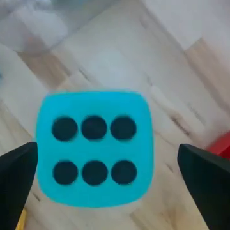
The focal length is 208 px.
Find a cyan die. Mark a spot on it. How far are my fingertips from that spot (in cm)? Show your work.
Where the fingertips would meet: at (109, 151), depth ≈ 10.9 cm
Cyan die: at (94, 148), depth ≈ 13.5 cm
Ahead = object depth - fingertip depth = 13.5 - 10.9 = 2.6 cm
Right of the fingertips ≈ -0.7 cm
Down from the fingertips ≈ 0.2 cm
Total distance = √(ahead² + right² + down²) = √(2.6² + (-0.7)² + 0.2²) = 2.7 cm
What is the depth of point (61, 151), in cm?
13.5
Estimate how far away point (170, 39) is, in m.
0.210
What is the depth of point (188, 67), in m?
0.210
